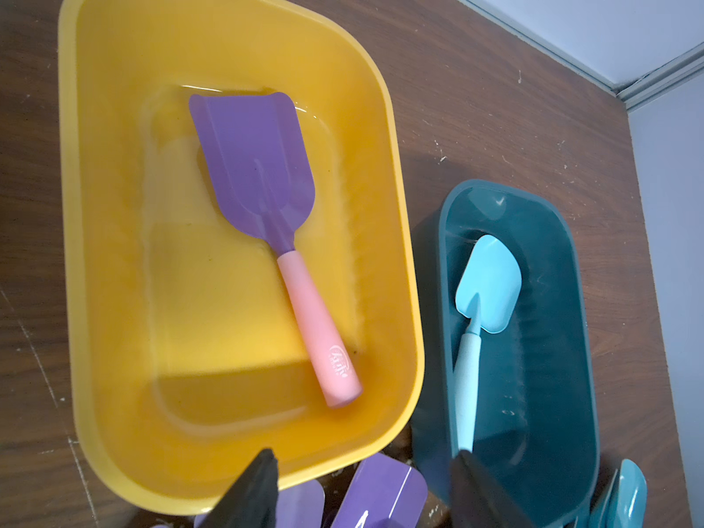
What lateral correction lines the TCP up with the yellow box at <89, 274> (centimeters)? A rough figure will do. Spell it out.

Left by eleven centimetres

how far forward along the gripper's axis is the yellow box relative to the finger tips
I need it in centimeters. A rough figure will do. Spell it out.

Five centimetres

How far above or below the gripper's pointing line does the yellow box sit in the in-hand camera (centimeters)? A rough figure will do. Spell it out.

Up by three centimetres

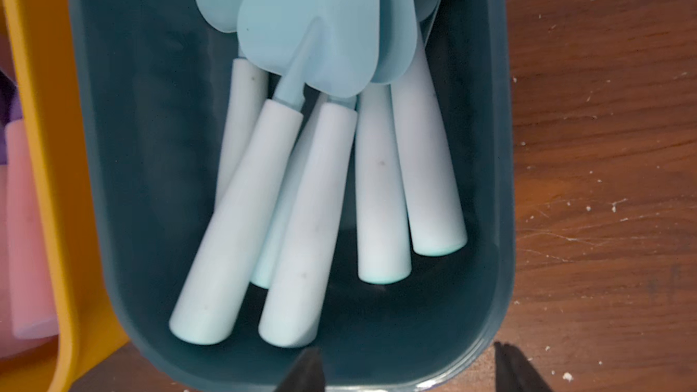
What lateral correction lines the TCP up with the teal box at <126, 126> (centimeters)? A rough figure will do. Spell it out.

Left by twelve centimetres

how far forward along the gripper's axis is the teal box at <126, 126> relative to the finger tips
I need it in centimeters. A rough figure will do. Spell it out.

Eight centimetres

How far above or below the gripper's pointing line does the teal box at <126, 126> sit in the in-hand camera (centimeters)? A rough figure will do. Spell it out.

Up by three centimetres

